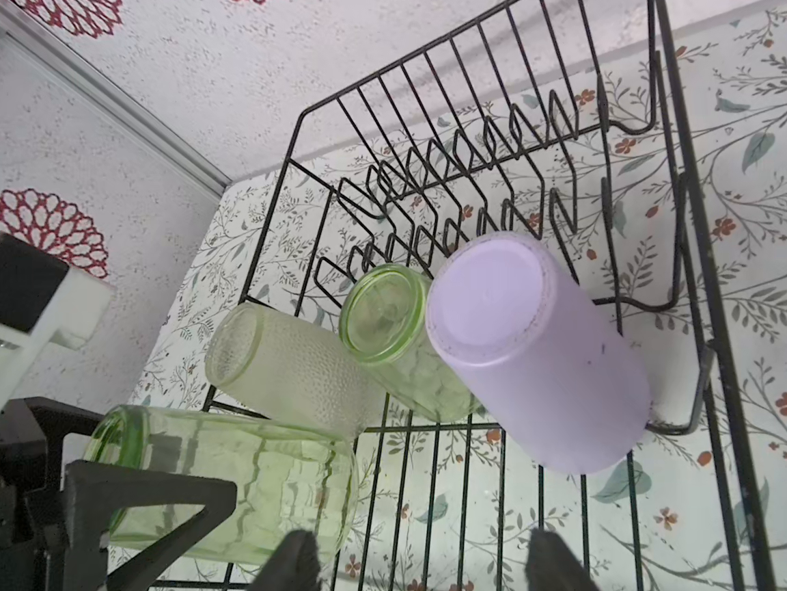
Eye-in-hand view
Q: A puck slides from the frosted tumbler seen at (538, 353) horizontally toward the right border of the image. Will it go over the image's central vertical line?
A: no
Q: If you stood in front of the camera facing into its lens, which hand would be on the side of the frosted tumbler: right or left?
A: left
